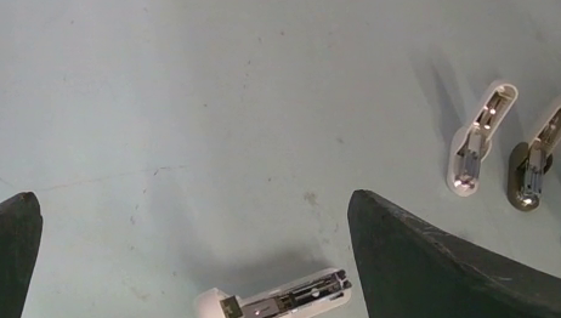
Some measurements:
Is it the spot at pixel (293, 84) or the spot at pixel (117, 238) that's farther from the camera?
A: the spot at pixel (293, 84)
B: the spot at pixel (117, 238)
A
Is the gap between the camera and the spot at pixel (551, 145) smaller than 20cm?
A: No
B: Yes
A
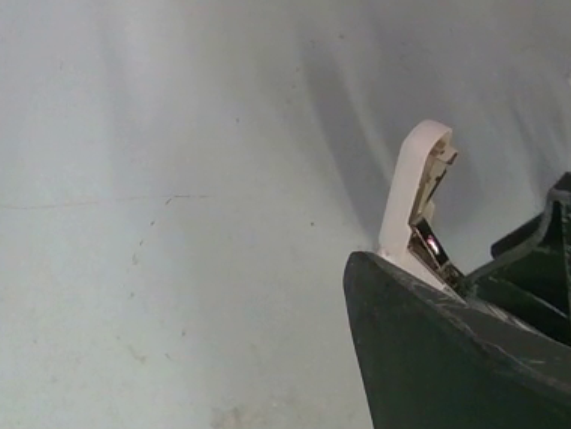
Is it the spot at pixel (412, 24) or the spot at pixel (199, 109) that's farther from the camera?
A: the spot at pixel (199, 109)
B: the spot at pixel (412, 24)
B
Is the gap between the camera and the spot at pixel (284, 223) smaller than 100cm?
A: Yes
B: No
A
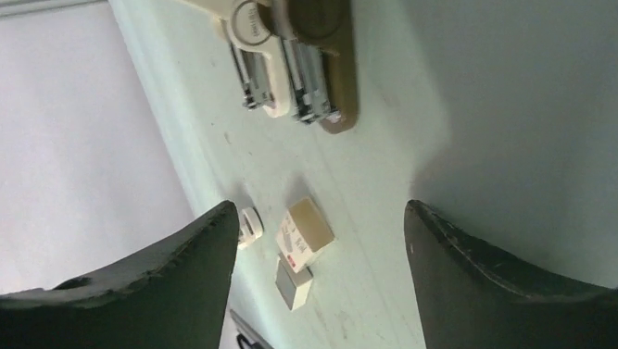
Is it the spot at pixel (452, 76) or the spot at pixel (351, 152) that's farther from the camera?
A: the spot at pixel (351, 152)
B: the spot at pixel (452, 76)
A
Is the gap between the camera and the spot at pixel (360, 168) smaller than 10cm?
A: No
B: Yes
A
